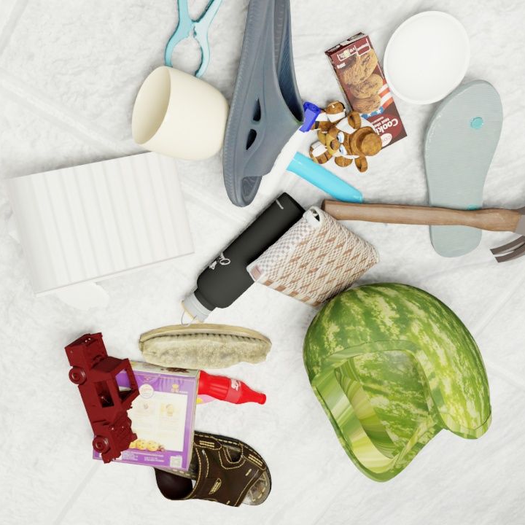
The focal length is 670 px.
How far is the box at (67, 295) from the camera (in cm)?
86.1
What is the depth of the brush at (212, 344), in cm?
97.4
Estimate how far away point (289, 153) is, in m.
0.844
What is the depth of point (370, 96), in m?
0.837
